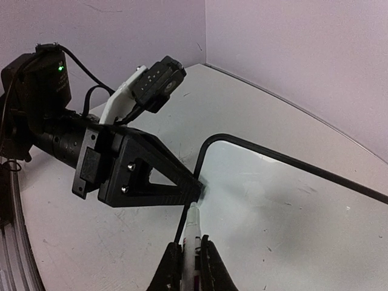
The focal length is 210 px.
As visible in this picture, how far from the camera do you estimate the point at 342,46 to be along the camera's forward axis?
369mm

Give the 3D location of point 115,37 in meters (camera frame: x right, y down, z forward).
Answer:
(-0.216, -0.316, 0.528)

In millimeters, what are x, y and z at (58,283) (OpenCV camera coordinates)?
(-207, 216, 236)

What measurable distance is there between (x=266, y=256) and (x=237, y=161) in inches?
3.60

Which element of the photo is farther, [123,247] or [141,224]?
[141,224]

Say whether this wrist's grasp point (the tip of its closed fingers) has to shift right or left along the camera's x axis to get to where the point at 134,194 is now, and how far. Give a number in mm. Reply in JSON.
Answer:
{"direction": "left", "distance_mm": 50}

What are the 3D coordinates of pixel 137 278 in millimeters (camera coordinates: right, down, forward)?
(-75, 190, 253)

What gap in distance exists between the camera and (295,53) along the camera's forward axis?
48.9 centimetres

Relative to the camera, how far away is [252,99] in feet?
1.839

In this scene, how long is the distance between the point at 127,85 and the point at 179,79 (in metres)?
0.051

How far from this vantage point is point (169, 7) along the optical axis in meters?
0.575

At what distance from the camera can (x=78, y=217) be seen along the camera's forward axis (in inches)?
12.78

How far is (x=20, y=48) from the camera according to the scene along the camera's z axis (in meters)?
0.362

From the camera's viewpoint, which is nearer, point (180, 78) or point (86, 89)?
point (180, 78)

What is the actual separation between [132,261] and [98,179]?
18.1cm

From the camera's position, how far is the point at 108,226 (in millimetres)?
314

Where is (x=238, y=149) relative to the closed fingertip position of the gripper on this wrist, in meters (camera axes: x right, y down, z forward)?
(0.038, -0.049, 0.073)

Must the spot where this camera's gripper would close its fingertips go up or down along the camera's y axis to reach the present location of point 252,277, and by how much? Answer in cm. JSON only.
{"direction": "down", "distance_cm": 7.5}

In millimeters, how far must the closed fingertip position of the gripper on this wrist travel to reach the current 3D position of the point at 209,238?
102

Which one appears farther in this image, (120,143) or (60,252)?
(60,252)

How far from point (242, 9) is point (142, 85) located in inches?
22.14

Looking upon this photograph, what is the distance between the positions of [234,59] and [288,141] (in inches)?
15.48

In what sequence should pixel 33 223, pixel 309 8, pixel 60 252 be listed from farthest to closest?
pixel 309 8, pixel 33 223, pixel 60 252

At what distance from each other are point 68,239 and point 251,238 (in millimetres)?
299

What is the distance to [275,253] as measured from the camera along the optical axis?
15.8 cm

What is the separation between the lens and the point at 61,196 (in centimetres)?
35.7

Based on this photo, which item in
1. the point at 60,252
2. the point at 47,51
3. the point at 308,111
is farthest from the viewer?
the point at 308,111
